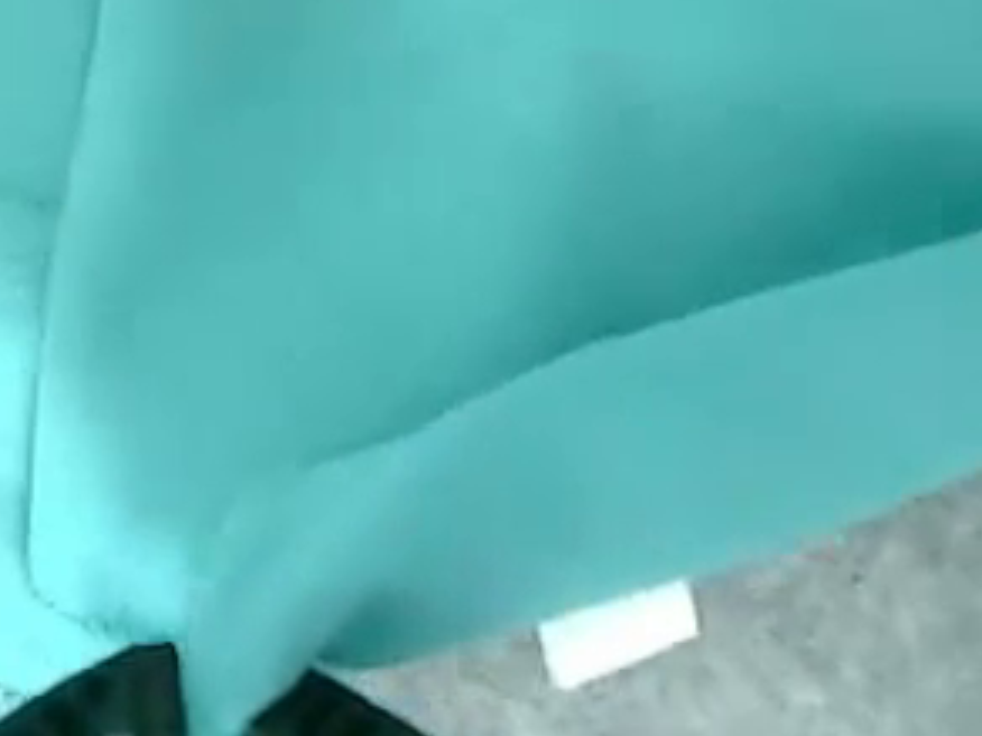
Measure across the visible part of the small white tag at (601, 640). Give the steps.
Actual size ≈ 1.8 cm
Edges: (543, 660), (693, 610)
Apparent size = √((693 − 543)² + (660 − 610)²) = 158 px
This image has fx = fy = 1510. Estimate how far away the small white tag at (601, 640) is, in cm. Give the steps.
Distance from the camera = focal length × actual size / apparent size = 1510 × 1.8 / 158 = 17.2 cm
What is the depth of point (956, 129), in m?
0.142
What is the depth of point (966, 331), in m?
0.147
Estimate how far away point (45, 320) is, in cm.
14.6
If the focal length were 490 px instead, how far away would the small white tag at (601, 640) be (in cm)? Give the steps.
Distance from the camera = focal length × actual size / apparent size = 490 × 1.8 / 158 = 5.6 cm
